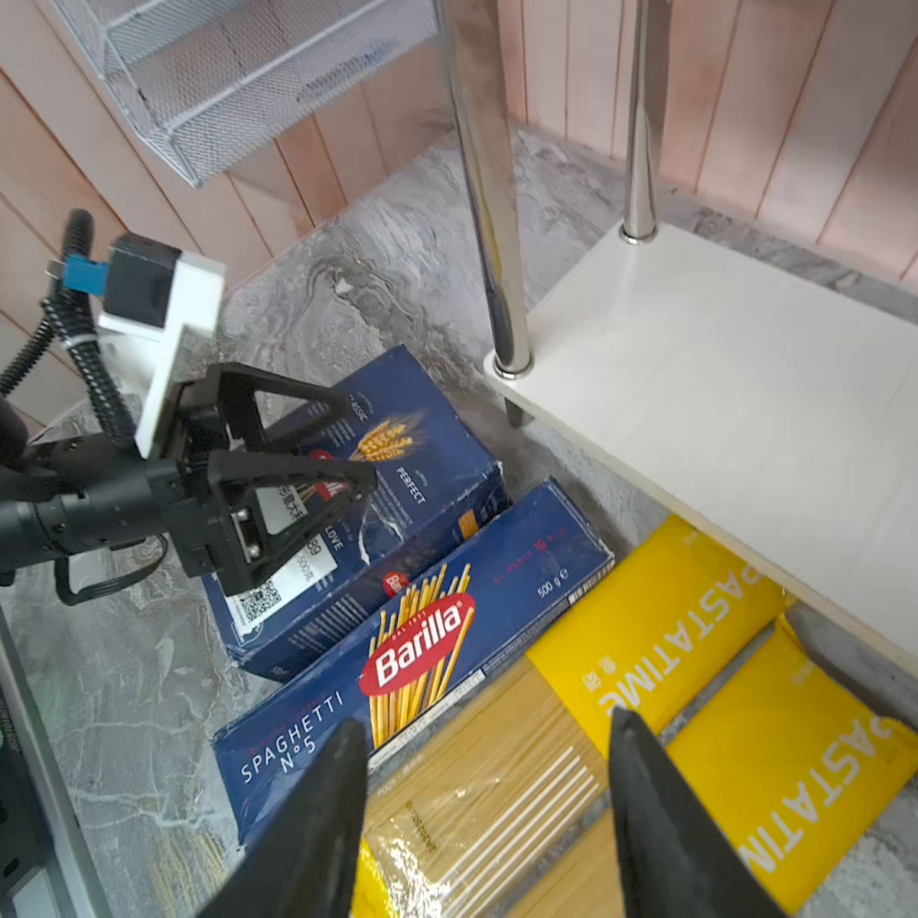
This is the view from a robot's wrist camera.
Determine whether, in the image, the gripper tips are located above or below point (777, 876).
The gripper tips appear above point (777, 876) in the image.
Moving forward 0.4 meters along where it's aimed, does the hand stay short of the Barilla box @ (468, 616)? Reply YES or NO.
NO
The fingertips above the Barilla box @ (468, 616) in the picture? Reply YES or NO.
NO.
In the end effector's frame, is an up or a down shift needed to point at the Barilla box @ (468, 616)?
It's down.
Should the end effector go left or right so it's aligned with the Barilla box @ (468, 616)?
From what I can see, left.
